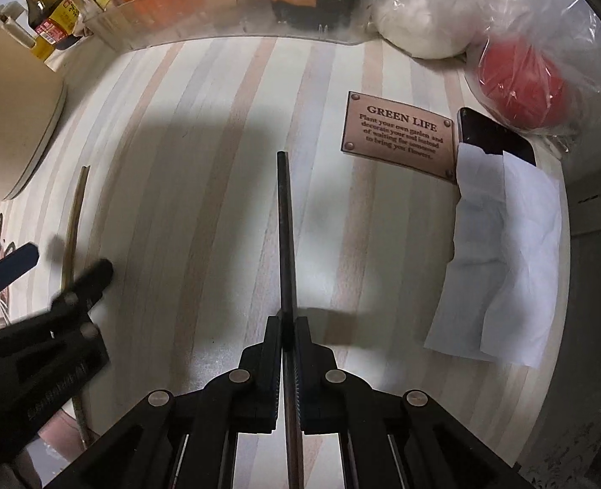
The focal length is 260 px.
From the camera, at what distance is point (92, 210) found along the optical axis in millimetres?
142

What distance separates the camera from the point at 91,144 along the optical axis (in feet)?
0.495

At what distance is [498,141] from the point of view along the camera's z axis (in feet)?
0.427

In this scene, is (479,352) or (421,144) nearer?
(479,352)

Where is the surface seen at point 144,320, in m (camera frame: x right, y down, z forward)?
(-0.091, 0.043, 0.131)

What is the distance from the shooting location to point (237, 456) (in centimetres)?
11.8

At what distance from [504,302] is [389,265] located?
0.255 ft

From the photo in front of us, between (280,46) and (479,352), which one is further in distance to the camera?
(280,46)

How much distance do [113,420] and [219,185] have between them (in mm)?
180

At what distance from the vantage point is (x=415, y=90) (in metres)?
0.148

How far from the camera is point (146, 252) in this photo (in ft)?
0.448

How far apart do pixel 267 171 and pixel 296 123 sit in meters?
0.035

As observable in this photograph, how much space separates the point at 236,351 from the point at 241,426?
0.229ft

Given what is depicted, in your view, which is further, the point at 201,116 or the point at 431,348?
the point at 201,116

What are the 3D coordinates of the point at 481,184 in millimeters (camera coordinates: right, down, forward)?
(106, -36, 126)

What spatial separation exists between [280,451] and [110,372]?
12.1 cm

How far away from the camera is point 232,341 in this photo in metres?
0.128

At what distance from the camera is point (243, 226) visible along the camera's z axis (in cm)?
13.7

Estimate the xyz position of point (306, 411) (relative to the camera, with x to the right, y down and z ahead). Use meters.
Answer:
(0.002, 0.046, 0.063)

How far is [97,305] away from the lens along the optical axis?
0.132 metres

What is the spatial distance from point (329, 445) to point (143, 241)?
0.531 ft
